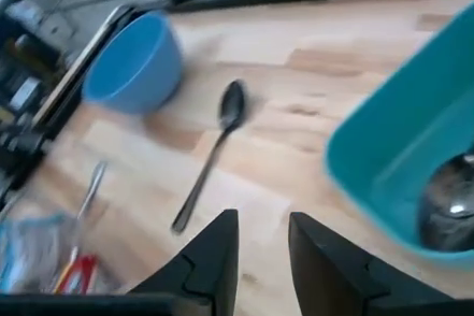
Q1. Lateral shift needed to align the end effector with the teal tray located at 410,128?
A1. Right by 113 millimeters.

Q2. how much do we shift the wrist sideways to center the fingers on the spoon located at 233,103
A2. Left by 9 millimeters.

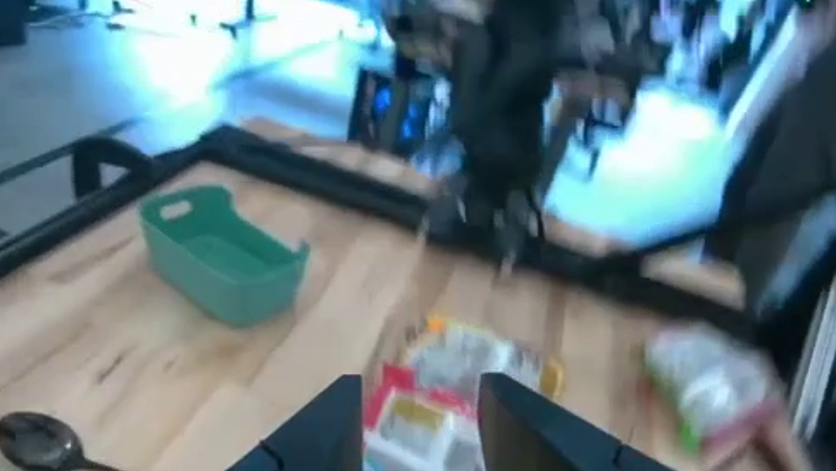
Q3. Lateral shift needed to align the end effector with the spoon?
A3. Left by 226 millimeters.

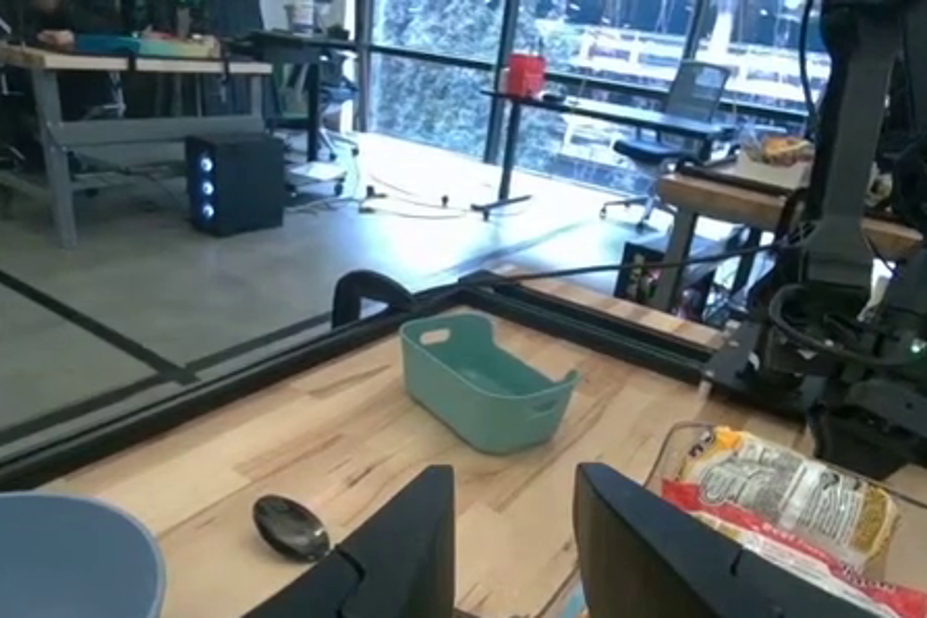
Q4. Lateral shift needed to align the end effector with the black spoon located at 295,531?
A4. Left by 113 millimeters.

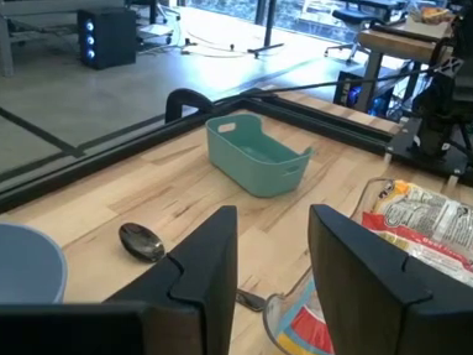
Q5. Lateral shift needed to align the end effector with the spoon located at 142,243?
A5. Left by 113 millimeters.

